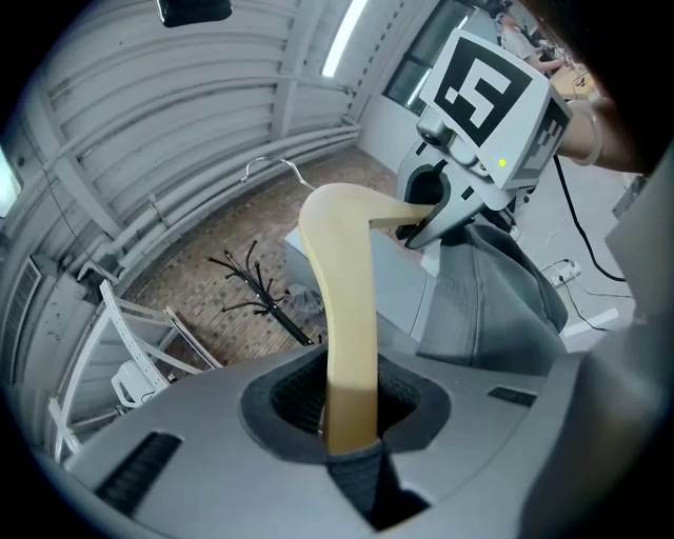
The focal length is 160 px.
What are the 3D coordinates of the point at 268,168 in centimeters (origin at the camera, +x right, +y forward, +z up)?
(-80.5, 154.3, 112.6)

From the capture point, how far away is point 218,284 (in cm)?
109.1

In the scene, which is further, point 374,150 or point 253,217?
point 374,150

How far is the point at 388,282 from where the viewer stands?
2.820ft

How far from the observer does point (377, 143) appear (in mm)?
2694

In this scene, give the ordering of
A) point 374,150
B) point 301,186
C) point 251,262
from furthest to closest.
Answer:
1. point 374,150
2. point 301,186
3. point 251,262

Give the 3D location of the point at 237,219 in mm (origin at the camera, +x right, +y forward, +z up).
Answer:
(-1002, 1377, 481)

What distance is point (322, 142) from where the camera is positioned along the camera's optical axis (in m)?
2.02

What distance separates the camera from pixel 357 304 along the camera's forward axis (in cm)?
8.8

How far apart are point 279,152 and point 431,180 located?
2.02 meters

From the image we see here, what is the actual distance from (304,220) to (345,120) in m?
3.71

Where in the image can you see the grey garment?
[495, 305]

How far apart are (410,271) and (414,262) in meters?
0.09

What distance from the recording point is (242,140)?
4.409ft

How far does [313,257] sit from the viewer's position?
0.10 m

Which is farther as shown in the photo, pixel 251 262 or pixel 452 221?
pixel 251 262

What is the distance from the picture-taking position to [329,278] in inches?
3.76

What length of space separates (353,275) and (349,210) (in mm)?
51
